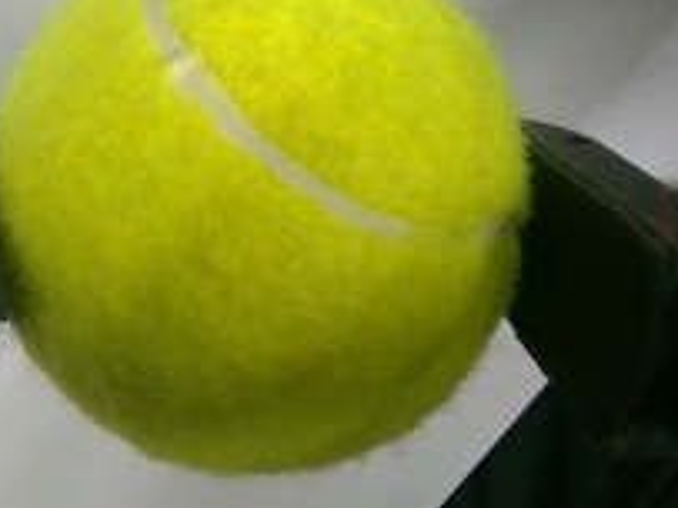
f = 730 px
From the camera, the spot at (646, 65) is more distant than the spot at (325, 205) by 15.4 cm.
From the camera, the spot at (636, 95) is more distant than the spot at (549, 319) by 12.6 cm.
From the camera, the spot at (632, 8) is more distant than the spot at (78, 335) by 14.3 cm.
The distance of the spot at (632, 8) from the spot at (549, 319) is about 15.3 cm.
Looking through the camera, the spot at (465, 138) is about 8.0 cm away.
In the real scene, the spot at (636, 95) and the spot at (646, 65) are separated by 0.9 cm, point to point.
